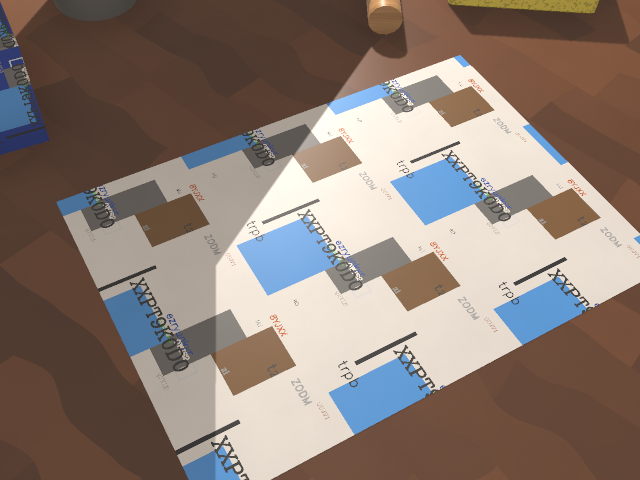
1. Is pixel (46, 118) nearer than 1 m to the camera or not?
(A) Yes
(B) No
A
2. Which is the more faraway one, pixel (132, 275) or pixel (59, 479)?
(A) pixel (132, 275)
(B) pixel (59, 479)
A
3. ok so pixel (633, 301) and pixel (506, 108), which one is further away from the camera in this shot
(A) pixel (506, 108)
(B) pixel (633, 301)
A
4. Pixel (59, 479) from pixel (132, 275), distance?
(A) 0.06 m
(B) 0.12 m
B
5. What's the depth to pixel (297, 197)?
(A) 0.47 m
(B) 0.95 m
A
